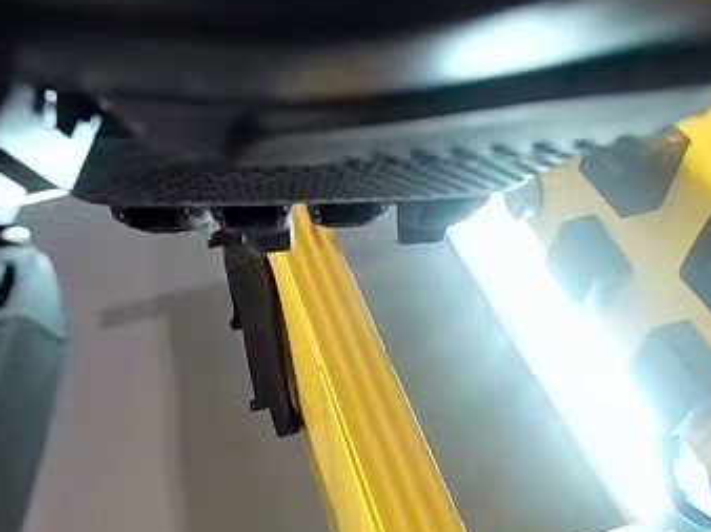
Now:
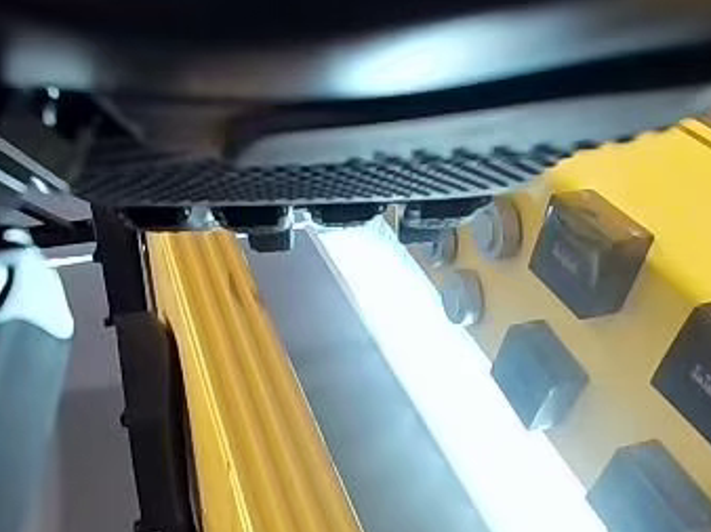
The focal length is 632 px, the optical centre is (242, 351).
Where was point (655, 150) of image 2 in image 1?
hidden
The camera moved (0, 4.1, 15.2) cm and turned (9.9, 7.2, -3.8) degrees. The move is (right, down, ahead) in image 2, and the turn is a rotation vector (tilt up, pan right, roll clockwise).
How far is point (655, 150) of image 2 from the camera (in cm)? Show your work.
Match in image 1: hidden, so can't triangulate
Estimated depth ~ 62.1 cm
